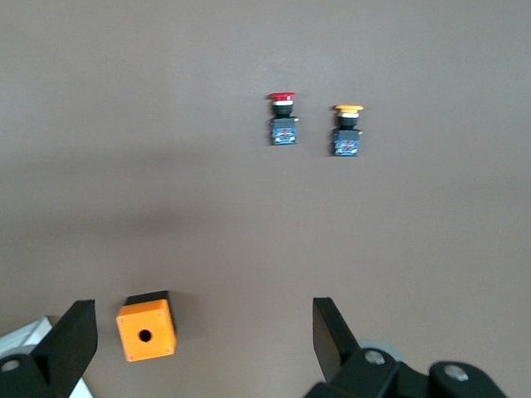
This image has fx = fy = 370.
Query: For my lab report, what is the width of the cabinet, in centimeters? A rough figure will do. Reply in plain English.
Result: The physical width of the cabinet comes out to 8 cm.
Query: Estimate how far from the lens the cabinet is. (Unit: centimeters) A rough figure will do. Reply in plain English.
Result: The cabinet lies at roughly 56 cm from the camera.
